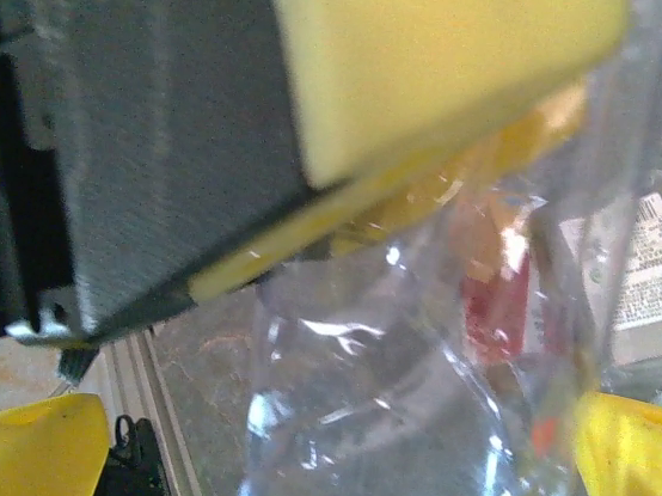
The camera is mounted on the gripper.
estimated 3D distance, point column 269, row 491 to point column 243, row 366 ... 14 cm
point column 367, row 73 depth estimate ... 4 cm
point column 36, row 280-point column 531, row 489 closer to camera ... point column 36, row 280
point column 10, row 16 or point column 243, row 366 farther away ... point column 243, row 366
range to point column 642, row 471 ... 7 cm
